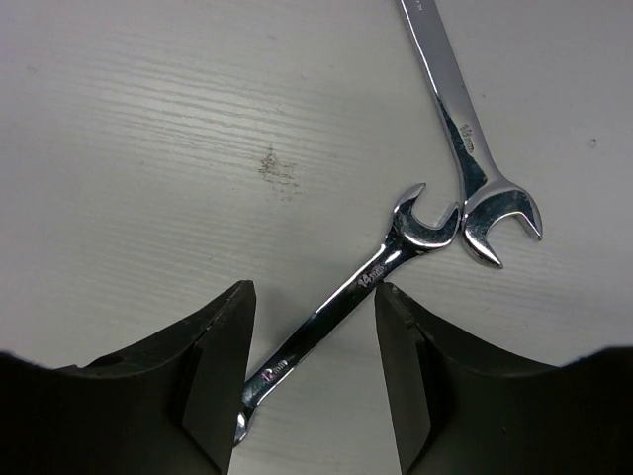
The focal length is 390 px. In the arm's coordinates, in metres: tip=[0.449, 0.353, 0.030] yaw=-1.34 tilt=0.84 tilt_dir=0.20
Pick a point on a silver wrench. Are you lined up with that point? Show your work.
Silver wrench: at (336, 307)
Going straight down, the gripper lands at: (312, 283)
Offset right in the image ≈ 0.010 m
Offset up in the image ≈ -0.011 m
Image right, in the arm's axes = (cos(yaw), sin(yaw)) = (cos(-1.34), sin(-1.34)) = (0.229, -0.973)
Image up, in the arm's axes = (-sin(yaw), cos(yaw)) = (0.973, 0.229)
Move = offset right · image right + offset up · image up = 0.010 · (0.229, -0.973) + (-0.011) · (0.973, 0.229) = (-0.008, -0.012) m
New position = tip + move = (0.449, 0.353) + (-0.008, -0.012) = (0.441, 0.341) m
Distance to move = √((-0.008)² + (-0.012)²) = 0.014 m
Lined up (within 0.02 m)? 0.014 < 0.02, so yes
